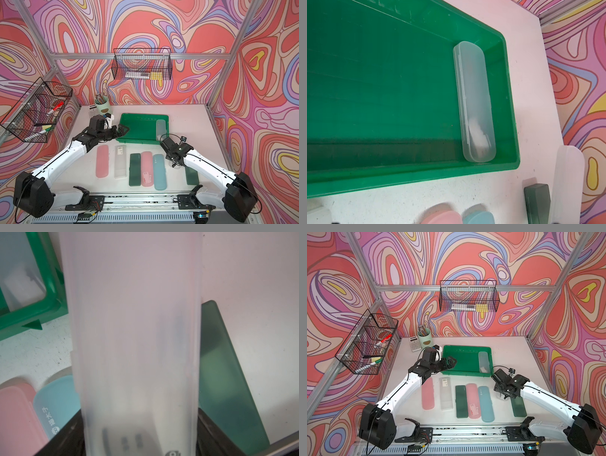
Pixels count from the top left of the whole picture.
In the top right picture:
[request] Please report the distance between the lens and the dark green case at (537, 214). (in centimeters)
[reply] 46.3cm.
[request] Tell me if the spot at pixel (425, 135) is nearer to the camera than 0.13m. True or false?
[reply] False.
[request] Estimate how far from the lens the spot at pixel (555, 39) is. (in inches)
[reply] 30.2in.
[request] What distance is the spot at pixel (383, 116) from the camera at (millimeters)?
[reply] 280mm.
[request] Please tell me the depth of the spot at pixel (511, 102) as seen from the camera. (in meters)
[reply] 0.400m.
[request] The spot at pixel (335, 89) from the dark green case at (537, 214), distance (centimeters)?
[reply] 45.4cm.
